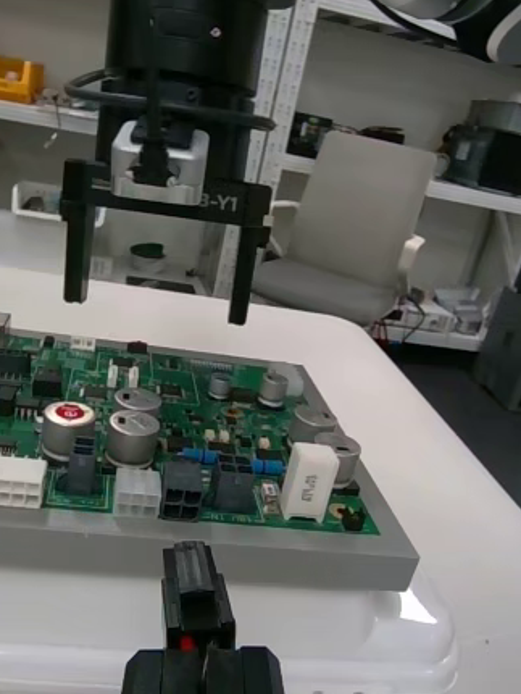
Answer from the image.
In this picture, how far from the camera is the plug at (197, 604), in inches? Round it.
5
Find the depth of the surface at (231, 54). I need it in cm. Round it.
33
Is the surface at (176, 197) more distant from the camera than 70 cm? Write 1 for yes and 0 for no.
0
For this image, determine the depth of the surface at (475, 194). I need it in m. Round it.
2.81
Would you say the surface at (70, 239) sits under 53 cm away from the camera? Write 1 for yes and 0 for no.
1
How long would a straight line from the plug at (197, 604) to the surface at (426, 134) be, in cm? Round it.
319
